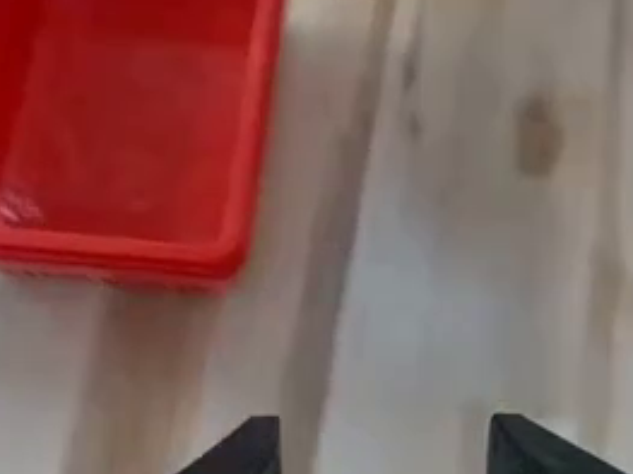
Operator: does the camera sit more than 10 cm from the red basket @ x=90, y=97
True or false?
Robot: true
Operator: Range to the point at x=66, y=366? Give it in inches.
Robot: 11.1
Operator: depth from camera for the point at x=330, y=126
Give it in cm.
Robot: 31.8
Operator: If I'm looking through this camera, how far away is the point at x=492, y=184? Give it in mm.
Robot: 307
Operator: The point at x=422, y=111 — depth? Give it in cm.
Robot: 31.9
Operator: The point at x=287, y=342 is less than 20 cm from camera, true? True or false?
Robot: false
